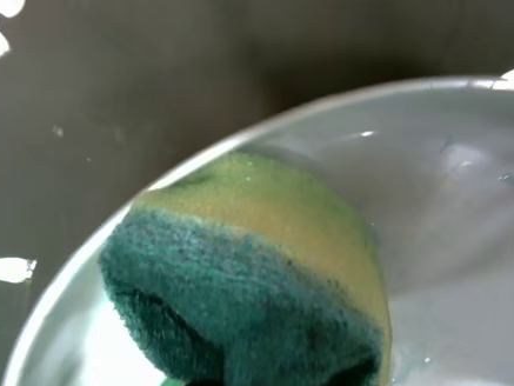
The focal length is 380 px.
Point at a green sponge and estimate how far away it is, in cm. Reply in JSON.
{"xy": [240, 266], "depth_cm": 6.7}
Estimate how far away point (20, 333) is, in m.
0.10
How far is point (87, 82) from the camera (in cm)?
7.4
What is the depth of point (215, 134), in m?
0.08
